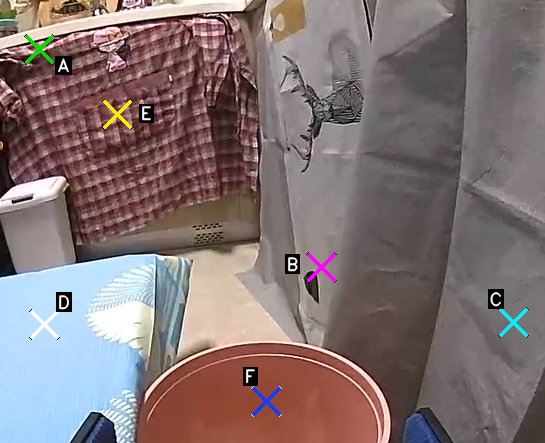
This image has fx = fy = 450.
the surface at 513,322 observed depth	0.27 m
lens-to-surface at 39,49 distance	1.15 m
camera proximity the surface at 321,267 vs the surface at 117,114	the surface at 321,267
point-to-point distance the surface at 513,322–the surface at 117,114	1.25 m
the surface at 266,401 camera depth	0.51 m
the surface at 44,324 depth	0.49 m
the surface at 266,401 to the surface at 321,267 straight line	0.26 m
